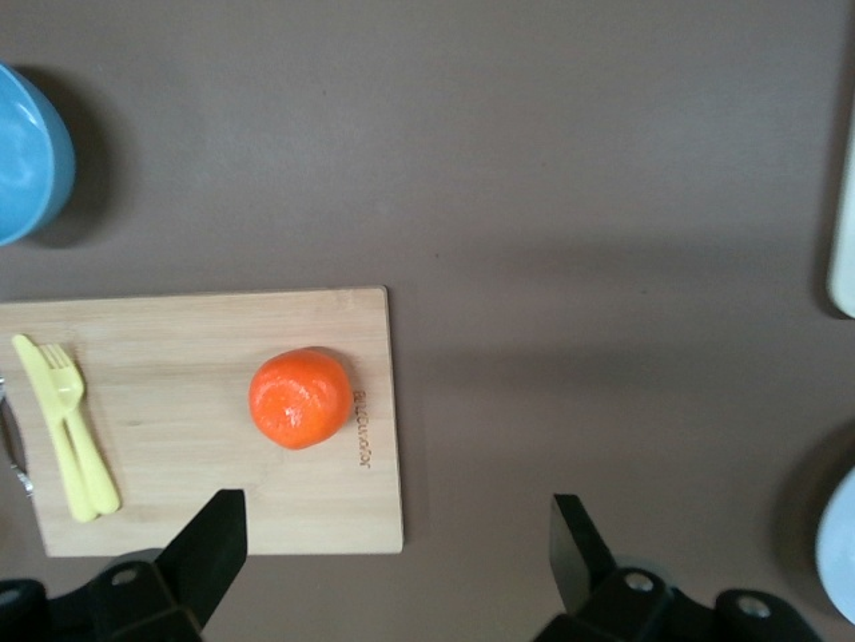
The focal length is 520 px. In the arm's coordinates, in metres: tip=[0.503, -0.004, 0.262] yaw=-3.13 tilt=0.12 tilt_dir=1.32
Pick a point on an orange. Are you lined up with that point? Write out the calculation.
Orange: at (301, 395)
Where the gripper would land: (429, 335)
Gap right in the picture ≈ -0.087 m
Gap up in the picture ≈ -0.025 m
Picture right, in the arm's axes = (cos(yaw), sin(yaw)) = (cos(-3.13), sin(-3.13)) = (-1.000, -0.012)
Picture up, in the arm's axes = (-sin(yaw), cos(yaw)) = (0.012, -1.000)
Move = gap right × picture right + gap up × picture up = -0.087 × (-1.000, -0.012) + (-0.025) × (0.012, -1.000) = (0.087, 0.026) m
Target = tip + move = (0.503, -0.004) + (0.087, 0.026) = (0.590, 0.022) m
Distance to move = √(0.087² + 0.026²) = 0.091 m
Lined up (within 0.02 m)? 0.091 ≥ 0.02, so no
